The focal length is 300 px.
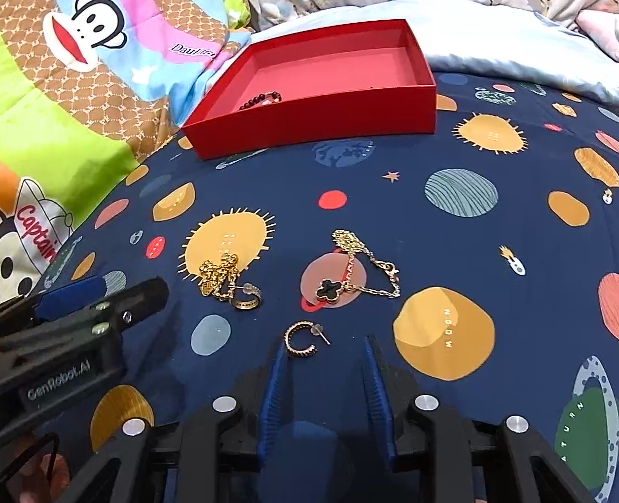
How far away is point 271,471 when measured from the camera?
0.335 feet

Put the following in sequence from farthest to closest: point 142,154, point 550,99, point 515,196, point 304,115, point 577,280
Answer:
point 142,154 > point 550,99 > point 304,115 > point 515,196 > point 577,280

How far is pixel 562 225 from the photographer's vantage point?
14.5cm

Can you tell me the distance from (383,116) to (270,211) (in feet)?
0.415

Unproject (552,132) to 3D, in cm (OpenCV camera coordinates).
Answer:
(23.8, -12.4, 21.5)

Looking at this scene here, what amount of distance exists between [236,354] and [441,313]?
0.102 m

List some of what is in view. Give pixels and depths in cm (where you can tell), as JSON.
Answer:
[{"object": "pale blue pillow", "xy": [568, 57]}, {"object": "black clover pendant", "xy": [329, 291], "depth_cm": 15.6}, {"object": "hoop earring", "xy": [303, 339]}, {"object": "dark bead bracelet", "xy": [262, 98]}, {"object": "red box", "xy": [316, 124], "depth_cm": 25.5}, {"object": "gold ring earring", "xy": [246, 298]}]

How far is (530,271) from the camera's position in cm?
13.2

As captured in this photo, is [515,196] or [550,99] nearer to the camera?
[515,196]

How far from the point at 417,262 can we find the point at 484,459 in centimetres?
11.1

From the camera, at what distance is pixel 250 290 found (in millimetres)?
170

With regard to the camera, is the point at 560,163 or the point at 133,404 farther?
the point at 560,163

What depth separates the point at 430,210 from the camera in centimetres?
18.1

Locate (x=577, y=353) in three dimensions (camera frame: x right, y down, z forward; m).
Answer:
(0.125, 0.045, 0.095)

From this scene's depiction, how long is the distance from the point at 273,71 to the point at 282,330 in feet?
1.372

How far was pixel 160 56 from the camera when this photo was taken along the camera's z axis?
0.497 m

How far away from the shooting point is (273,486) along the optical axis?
9.7 cm

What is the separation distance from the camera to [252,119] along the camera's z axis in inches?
10.19
